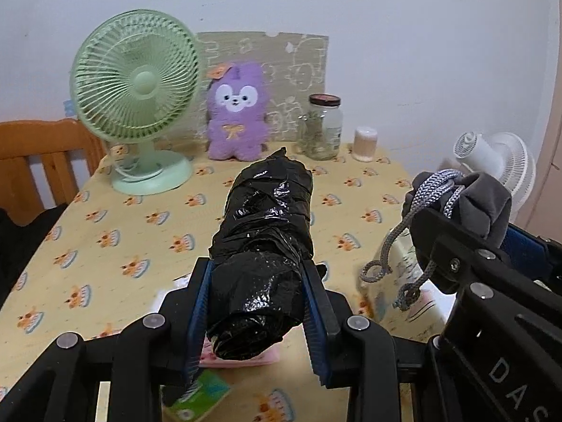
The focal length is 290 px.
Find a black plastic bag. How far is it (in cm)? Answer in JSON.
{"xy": [266, 215], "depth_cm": 13.0}
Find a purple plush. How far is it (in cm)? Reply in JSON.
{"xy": [237, 99], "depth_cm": 60.4}
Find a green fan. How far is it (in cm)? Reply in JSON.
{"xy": [136, 71], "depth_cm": 37.6}
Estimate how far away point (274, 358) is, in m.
0.249
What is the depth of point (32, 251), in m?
0.651
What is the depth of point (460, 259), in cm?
8.1
